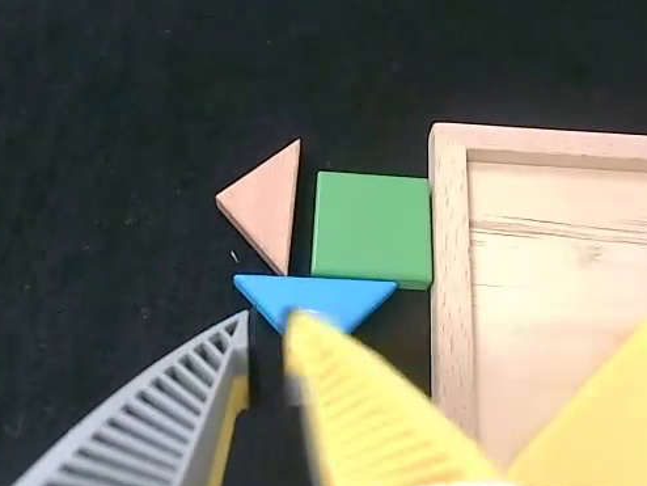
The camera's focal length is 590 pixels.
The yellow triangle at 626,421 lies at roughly 17 centimetres from the camera.
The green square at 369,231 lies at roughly 18 centimetres from the camera.
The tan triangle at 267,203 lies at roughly 18 centimetres from the camera.
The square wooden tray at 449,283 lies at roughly 18 centimetres from the camera.
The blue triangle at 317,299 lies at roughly 17 centimetres from the camera.
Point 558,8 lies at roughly 23 centimetres from the camera.
